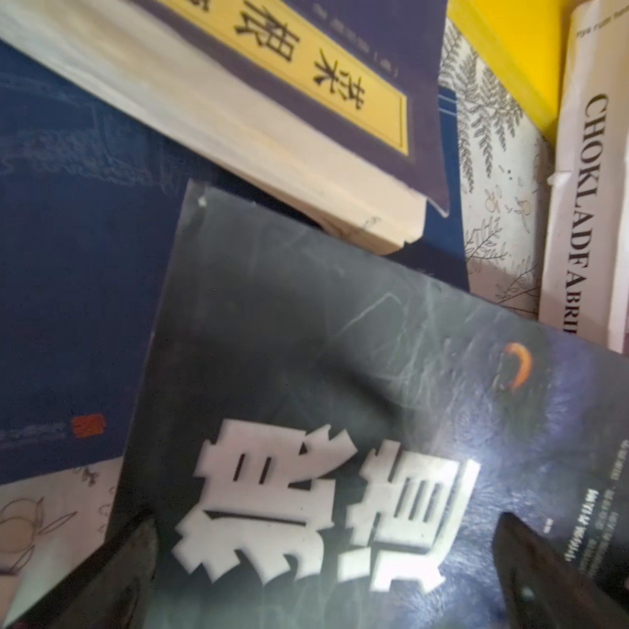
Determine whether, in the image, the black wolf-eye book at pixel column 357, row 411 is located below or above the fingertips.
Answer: Above.
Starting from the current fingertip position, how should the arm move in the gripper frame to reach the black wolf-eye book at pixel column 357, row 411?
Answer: 1 cm right, 2 cm up and 2 cm forward.
